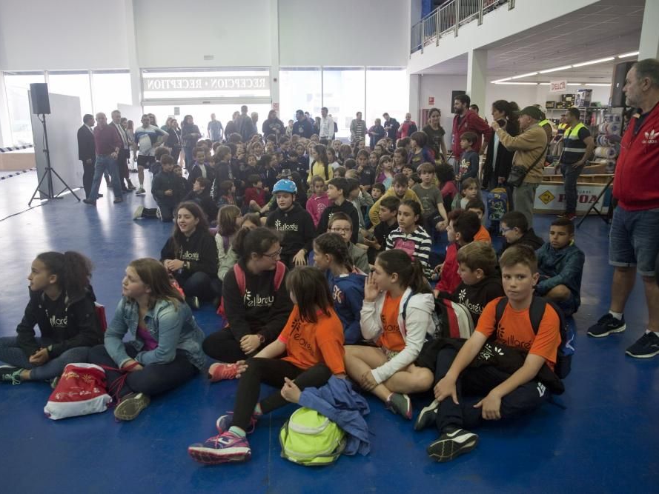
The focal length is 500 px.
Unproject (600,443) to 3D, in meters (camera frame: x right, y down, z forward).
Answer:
(1.33, 0.96, 2.46)

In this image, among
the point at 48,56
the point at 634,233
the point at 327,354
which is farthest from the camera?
the point at 48,56

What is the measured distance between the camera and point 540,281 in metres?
3.93

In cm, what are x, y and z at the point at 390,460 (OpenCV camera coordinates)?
(29, 100, 235)

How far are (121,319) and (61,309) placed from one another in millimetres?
443

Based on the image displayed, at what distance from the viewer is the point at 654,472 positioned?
7.39ft

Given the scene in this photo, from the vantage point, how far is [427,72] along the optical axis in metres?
18.7

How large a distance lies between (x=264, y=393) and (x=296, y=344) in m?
0.44

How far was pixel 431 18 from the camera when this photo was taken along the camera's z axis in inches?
635

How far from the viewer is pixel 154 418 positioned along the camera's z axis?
2702 mm

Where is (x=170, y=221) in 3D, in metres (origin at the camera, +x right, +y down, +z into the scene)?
(-2.53, -0.40, 7.86)

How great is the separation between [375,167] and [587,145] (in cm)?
325

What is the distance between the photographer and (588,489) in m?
2.16

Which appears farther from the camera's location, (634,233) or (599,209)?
(599,209)

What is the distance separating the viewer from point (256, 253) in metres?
3.04

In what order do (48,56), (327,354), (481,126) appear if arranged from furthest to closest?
(48,56) > (481,126) > (327,354)

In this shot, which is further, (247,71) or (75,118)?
(247,71)

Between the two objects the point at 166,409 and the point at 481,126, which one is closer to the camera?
the point at 166,409

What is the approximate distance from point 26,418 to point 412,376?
2123mm

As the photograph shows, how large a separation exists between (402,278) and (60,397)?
1974 millimetres

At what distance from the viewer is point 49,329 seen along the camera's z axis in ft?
10.1

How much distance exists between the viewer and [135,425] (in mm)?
2640

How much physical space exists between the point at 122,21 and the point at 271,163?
12.6m
